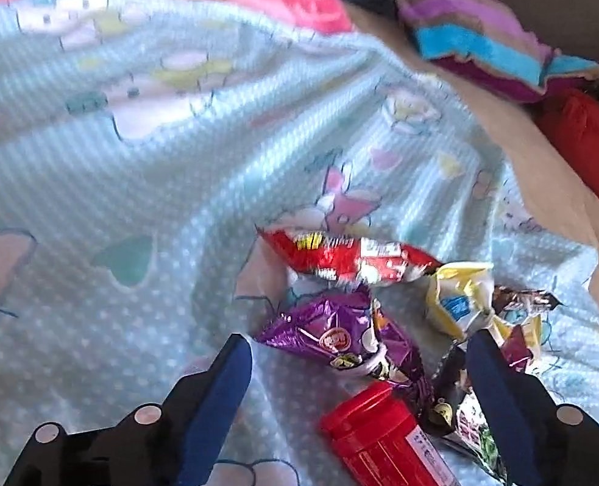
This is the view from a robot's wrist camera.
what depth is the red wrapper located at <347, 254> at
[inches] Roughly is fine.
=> 7 in
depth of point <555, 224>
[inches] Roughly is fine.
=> 15 in
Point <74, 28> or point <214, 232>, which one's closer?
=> point <214, 232>
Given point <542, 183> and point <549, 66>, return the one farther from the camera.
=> point <549, 66>
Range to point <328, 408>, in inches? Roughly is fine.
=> 6 in
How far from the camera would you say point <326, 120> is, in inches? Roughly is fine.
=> 10 in
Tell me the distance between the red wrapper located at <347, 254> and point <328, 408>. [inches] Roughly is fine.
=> 3 in
